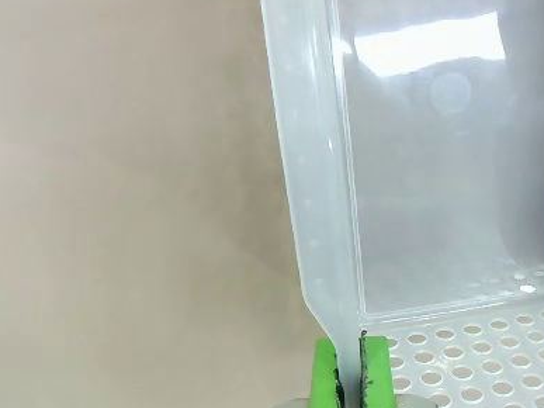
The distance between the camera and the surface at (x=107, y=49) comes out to 17.0 centimetres.
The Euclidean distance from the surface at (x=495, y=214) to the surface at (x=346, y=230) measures 10.6 centimetres.
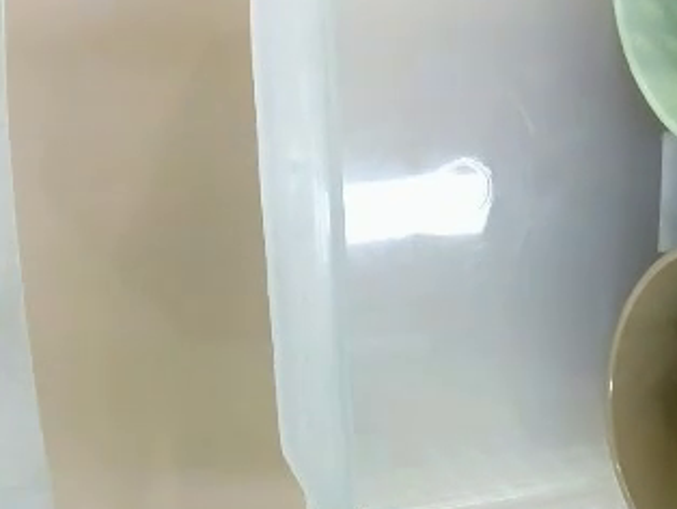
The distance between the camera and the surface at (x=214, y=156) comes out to 23.6 centimetres.
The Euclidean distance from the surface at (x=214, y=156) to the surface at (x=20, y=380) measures 99.6 centimetres.
